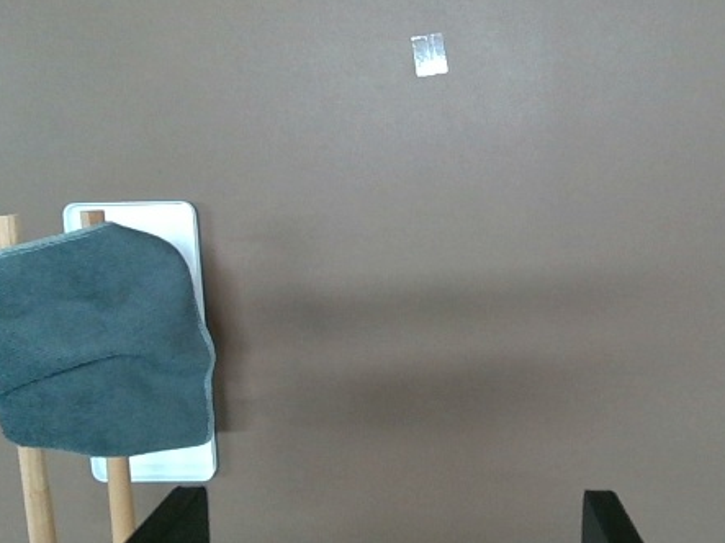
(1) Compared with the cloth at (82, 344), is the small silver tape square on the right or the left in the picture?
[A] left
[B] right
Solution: B
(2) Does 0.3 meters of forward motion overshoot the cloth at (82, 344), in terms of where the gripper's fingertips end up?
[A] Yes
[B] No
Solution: A
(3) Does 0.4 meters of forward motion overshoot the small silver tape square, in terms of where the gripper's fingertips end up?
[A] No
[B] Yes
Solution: B
